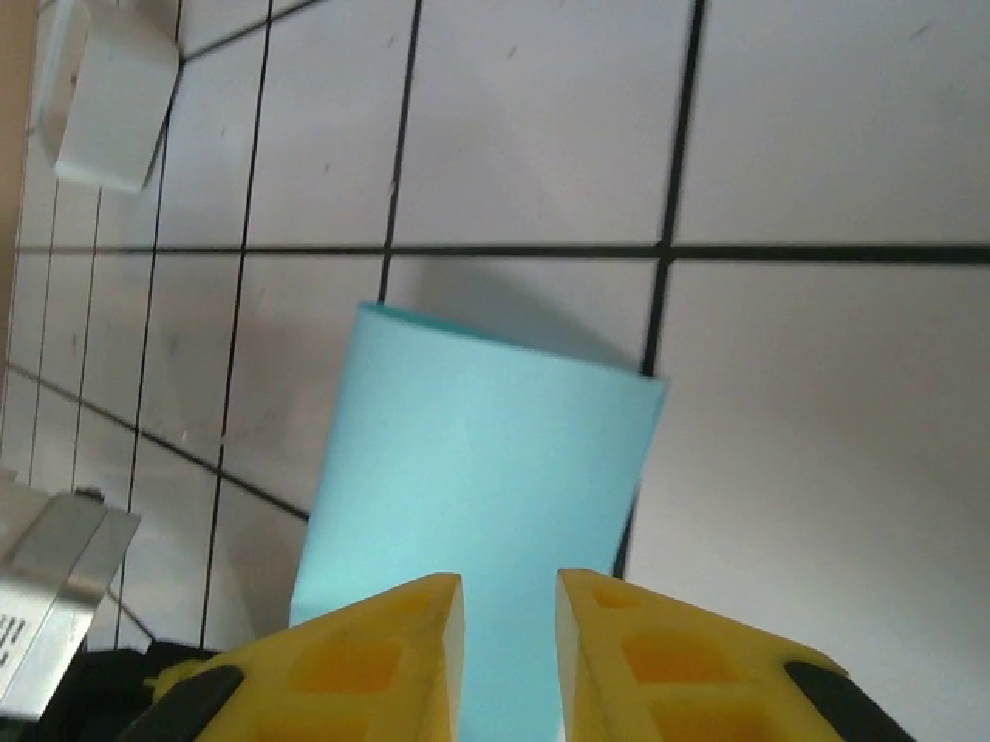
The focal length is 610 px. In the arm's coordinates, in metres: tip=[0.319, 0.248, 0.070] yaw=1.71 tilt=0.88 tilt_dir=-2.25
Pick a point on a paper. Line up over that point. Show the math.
Paper: pixel (486, 456)
Going straight down, the gripper lands at: (672, 554)
Error right in the image ≈ -0.048 m
Error up in the image ≈ 0.023 m
Image right, in the arm's axes = (cos(yaw), sin(yaw)) = (cos(1.71), sin(1.71)) = (-0.139, 0.990)
Image up, in the arm's axes = (-sin(yaw), cos(yaw)) = (-0.990, -0.139)
Move = error right × image right + error up × image up = -0.048 × (-0.139, 0.990) + 0.023 × (-0.990, -0.139) = (-0.016, -0.051) m
New position = tip + move = (0.319, 0.248) + (-0.016, -0.051) = (0.303, 0.197) m
Distance to move = √((-0.016)² + (-0.051)²) = 0.053 m
Lined up already (within 0.02 m)? 0.053 ≥ 0.02, so no
